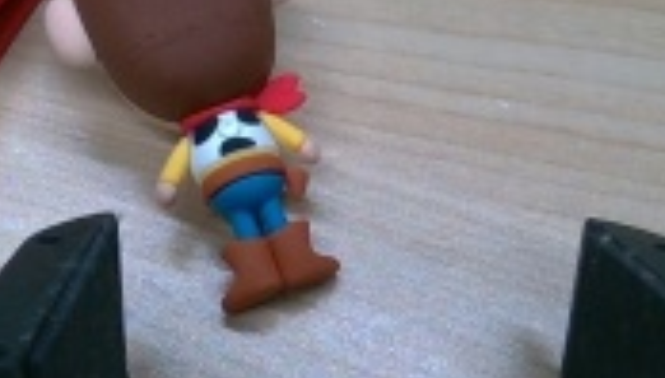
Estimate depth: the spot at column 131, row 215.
Roughly 11.9 cm.
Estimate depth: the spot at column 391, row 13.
Roughly 14.4 cm.
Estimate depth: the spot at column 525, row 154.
Roughly 13.0 cm.
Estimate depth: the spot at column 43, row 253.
Roughly 8.3 cm.
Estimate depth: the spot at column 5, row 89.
Roughly 13.0 cm.
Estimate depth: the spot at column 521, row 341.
Roughly 11.2 cm.
